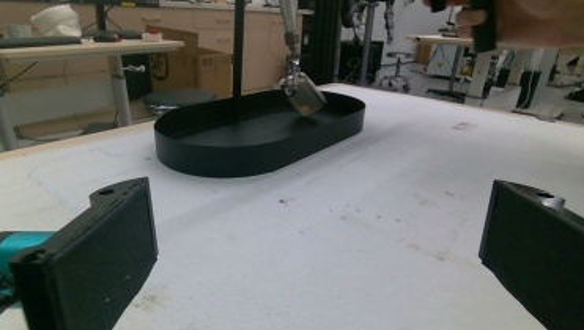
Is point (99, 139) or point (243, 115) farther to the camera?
point (243, 115)

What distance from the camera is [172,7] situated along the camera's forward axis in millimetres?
2412

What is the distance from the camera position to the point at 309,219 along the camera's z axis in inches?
9.94

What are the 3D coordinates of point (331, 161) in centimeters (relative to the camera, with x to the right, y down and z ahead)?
(4.1, -0.4, 35.9)

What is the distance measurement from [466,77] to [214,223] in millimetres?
4020

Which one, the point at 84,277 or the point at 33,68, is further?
the point at 33,68

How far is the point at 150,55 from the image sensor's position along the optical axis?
2347 millimetres

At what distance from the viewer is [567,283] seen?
0.211 ft

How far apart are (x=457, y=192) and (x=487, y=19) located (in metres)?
0.202

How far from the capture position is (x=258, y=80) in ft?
10.683

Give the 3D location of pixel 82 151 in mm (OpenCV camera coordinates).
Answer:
(-220, -14, 352)

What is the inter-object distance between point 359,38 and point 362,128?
3.518m

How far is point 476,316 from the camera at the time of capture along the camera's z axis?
175mm

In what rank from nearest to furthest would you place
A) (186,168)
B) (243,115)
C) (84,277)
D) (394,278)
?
(84,277)
(394,278)
(186,168)
(243,115)

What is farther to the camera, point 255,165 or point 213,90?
point 213,90

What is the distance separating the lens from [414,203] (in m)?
0.282

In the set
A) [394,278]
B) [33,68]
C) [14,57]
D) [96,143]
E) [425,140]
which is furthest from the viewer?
[33,68]

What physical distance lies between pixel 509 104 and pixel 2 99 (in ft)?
9.775

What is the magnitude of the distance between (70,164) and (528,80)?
3456 mm

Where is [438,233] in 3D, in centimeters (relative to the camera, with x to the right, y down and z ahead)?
(10.4, 4.9, 24.3)

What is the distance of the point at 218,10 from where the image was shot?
106.02 inches

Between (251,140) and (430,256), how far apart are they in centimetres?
24.4

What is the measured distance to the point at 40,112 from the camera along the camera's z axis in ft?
5.099
